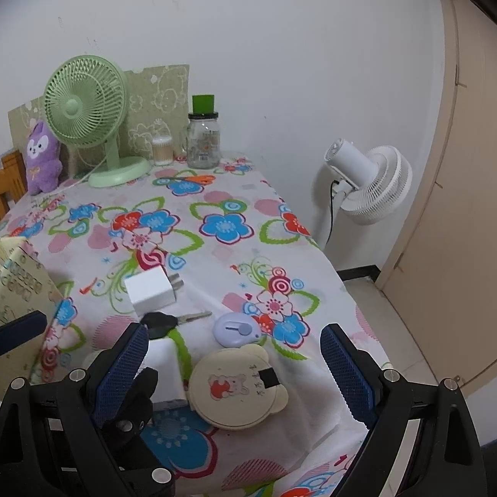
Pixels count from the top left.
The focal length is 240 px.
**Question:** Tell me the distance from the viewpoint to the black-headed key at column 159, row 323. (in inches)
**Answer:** 8.6

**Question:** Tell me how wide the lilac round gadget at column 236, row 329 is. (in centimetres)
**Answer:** 4.2

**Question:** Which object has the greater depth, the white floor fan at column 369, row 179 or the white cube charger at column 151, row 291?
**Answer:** white floor fan

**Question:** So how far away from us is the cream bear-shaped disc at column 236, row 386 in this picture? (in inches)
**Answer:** 6.8

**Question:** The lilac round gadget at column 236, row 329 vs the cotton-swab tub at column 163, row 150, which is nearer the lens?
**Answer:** lilac round gadget

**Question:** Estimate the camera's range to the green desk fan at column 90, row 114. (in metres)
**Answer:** 0.327

